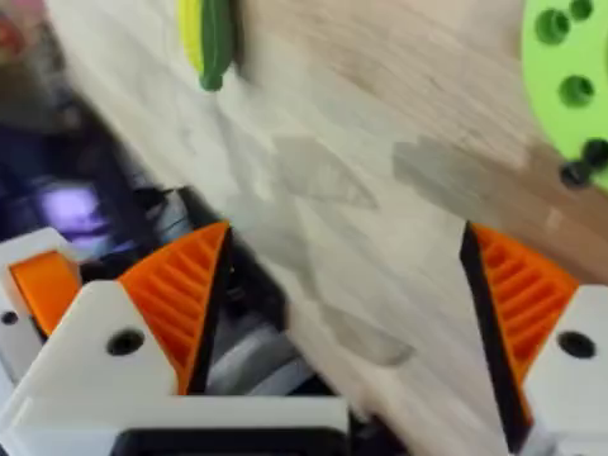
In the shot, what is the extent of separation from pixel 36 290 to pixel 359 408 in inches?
11.58

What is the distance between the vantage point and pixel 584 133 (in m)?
0.127

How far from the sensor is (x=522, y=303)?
0.114 meters

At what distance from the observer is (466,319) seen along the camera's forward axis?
0.242 meters

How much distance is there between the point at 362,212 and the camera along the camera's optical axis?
0.908 ft

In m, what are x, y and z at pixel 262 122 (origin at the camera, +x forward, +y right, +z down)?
(0.328, -0.028, -0.074)

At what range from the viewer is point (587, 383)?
0.087 m

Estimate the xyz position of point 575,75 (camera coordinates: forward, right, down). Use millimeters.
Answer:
(124, 76, -43)

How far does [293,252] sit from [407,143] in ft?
0.617

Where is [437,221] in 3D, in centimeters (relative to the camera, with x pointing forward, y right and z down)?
(22.6, 6.7, -0.3)

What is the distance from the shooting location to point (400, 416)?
14.08 inches

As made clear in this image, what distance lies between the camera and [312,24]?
234 millimetres

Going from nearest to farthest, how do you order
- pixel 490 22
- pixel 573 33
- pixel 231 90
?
pixel 573 33 < pixel 490 22 < pixel 231 90

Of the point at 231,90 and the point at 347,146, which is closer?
the point at 347,146

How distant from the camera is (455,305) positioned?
245mm

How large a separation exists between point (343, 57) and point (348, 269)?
148 mm

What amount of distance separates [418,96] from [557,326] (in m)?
0.126

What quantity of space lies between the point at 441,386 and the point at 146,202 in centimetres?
64.2

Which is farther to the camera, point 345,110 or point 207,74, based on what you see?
point 207,74

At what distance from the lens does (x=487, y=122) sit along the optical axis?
175 mm

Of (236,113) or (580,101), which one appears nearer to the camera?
(580,101)

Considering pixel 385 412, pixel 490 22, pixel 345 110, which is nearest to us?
pixel 490 22

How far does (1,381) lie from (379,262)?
230 millimetres
